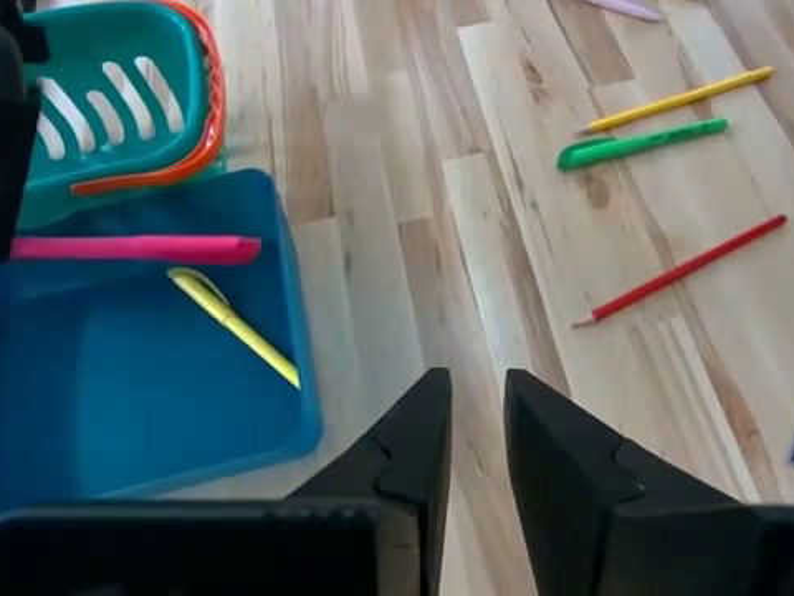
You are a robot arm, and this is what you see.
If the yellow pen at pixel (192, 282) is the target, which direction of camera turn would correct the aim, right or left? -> Left.
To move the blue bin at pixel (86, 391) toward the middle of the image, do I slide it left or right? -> Right.
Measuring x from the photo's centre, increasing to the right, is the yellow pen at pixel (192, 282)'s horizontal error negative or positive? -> Negative.
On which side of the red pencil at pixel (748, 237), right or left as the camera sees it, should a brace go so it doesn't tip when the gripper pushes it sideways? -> Right.
